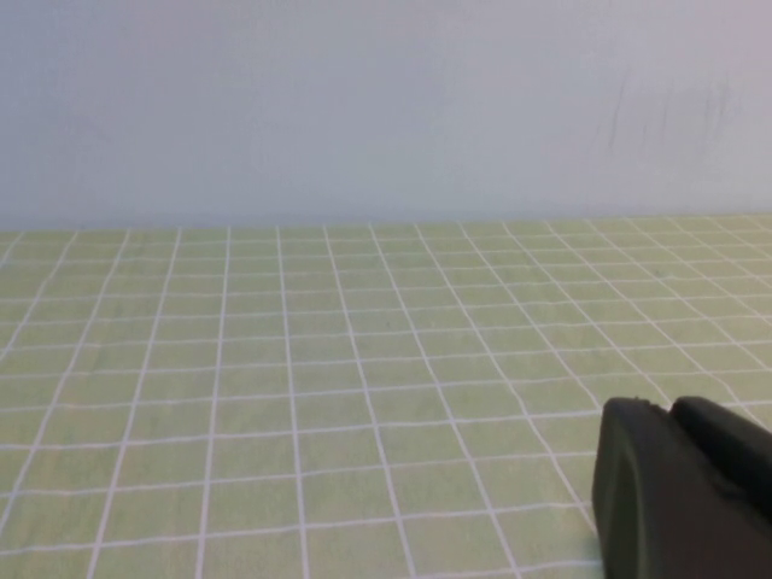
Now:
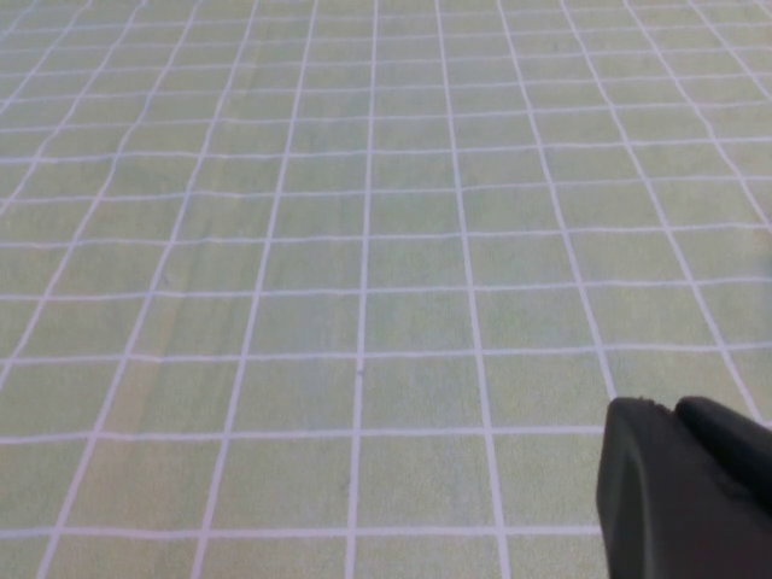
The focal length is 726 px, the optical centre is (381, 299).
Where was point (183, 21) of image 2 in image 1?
[30, 297]
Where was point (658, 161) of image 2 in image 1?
[479, 438]
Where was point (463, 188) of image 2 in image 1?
[303, 473]
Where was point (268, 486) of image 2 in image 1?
out of view
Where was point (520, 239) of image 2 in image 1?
[357, 529]
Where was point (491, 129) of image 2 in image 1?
[330, 408]
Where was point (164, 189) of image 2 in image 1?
out of view
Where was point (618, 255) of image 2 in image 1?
[448, 542]
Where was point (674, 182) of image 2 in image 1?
[495, 461]
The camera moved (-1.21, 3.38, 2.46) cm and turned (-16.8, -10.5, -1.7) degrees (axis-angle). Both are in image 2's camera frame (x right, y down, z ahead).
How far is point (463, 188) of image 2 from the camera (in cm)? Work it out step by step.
Match in image 1: (303, 473)
Lens distortion: small
Without the rotation = (303, 473) rotated by (16.8, 10.5, 1.7) degrees = (436, 256)
Shift in y = 256 - 188 = 68 px
Pixels from centre = 256 - 299 = -43 px
Depth = (focal length * move down - pixels from centre * move ahead) / shift = (726 * 3.38 - (-43) * 2.46) / 68 = (2453.88 - (-105.78)) / 68 = 2559.66 / 68 = 37.6 cm
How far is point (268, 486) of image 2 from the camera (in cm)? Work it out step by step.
Match in image 1: out of view, so can't triangulate
Estimated depth: about 25.2 cm
